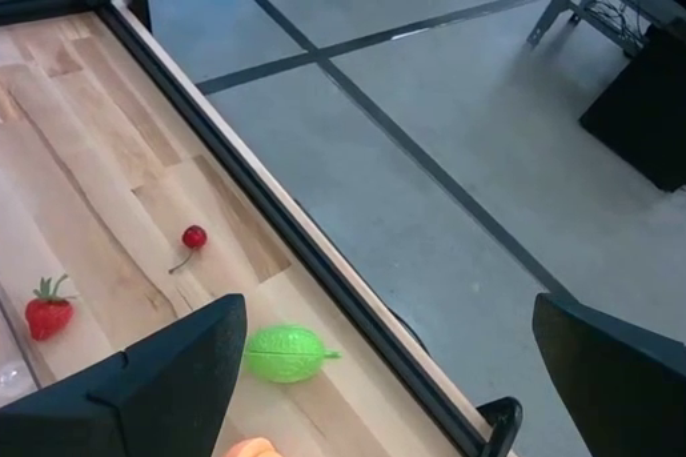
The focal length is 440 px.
Looking down from my wrist, is the green fruit off to my left?
A. No
B. Yes
=> B.
Looking down from my wrist, is the strawberry at [48, 308] off to my left?
A. Yes
B. No
=> A.
Looking down from my wrist, is the cherry at [193, 239] off to my left?
A. Yes
B. No
=> A.
From where this photo was taken, how far away is the strawberry at [48, 308]?
A. 22 inches
B. 8 inches
C. 14 inches
D. 5 inches
=> C.
How far forward until the jaws are level with the green fruit?
A. 4 inches
B. 8 inches
C. 5 inches
D. 2 inches
=> B.
How far forward, along the gripper's axis, is the cherry at [193, 239] from the tips of the jaws?
A. 24 inches
B. 12 inches
=> B.
